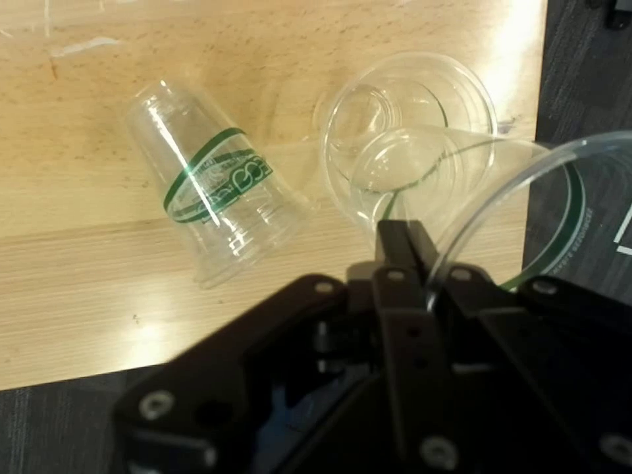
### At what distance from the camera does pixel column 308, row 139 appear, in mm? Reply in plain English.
Pixel column 308, row 139 is at a depth of 356 millimetres.

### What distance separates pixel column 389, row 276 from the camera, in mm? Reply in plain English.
The depth of pixel column 389, row 276 is 125 millimetres.

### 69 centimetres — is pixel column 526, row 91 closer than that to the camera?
Yes.

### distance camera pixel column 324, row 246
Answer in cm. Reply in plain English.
In camera coordinates, pixel column 324, row 246 has a depth of 39 centimetres.

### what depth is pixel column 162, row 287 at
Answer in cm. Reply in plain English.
Seen from the camera, pixel column 162, row 287 lies at a depth of 38 centimetres.

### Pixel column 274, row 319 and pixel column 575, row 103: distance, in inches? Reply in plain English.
The estimated distance from pixel column 575, row 103 to pixel column 274, row 319 is 52 inches.

